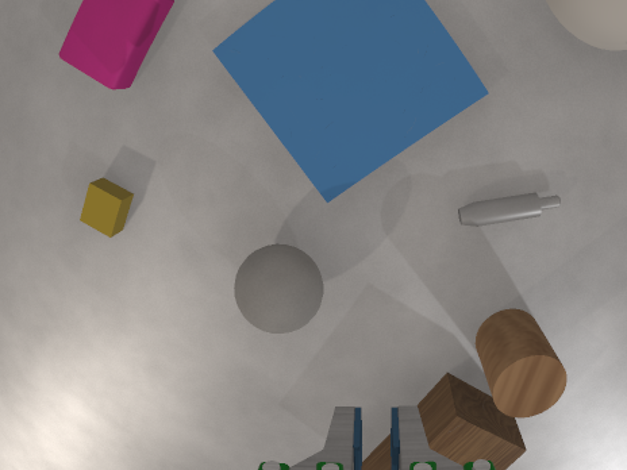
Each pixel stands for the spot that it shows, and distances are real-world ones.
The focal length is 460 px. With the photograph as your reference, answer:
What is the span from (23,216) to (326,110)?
0.181 metres

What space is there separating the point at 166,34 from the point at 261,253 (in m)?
0.108

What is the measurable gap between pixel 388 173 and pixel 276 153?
5.0cm

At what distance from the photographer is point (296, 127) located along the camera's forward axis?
7.47 inches

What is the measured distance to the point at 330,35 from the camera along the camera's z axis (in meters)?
0.176

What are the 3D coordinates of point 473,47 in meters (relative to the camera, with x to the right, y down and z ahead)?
(0.066, -0.080, 0.177)

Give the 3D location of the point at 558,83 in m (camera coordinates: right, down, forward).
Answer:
(0.105, -0.067, 0.175)

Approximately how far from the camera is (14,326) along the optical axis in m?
0.258

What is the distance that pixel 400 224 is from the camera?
0.205 meters

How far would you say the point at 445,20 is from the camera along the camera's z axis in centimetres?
17.5

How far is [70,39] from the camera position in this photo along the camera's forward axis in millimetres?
179

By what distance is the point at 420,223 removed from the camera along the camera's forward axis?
0.204 metres

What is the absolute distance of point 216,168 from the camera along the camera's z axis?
208 millimetres
